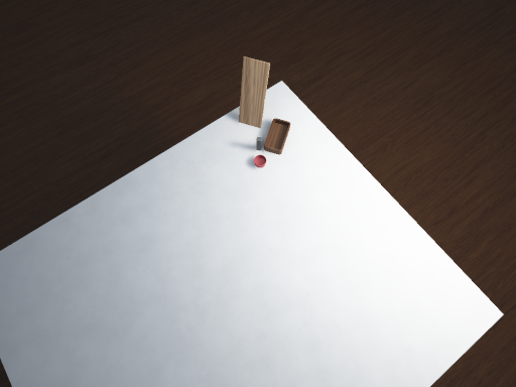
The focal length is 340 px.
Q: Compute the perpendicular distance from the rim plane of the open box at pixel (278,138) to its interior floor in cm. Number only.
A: 2.0
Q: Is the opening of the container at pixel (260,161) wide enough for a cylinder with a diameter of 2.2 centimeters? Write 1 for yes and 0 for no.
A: 1
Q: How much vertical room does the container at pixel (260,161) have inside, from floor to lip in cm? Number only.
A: 1.7
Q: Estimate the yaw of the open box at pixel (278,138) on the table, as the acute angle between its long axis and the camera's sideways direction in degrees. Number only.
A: 72
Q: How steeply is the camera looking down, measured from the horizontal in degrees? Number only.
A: 68
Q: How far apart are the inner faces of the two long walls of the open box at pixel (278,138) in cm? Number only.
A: 5.1
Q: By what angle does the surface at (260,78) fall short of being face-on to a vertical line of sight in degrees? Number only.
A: 71
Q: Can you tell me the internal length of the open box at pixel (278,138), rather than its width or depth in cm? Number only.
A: 10.5
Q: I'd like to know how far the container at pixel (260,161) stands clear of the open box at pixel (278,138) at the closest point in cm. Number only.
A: 2.8
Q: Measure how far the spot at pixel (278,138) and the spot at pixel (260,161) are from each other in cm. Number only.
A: 10.2
